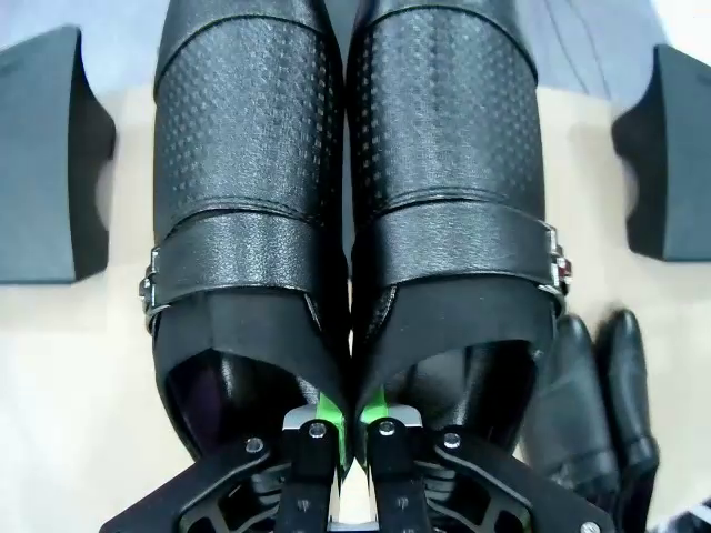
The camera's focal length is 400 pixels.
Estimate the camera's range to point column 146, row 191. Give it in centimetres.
~37.8cm
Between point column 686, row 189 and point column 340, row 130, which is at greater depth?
point column 686, row 189
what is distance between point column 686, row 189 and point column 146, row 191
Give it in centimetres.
~59.2cm
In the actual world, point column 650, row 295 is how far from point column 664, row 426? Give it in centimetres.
~18.6cm
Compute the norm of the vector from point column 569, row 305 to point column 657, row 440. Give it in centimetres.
~25.3cm
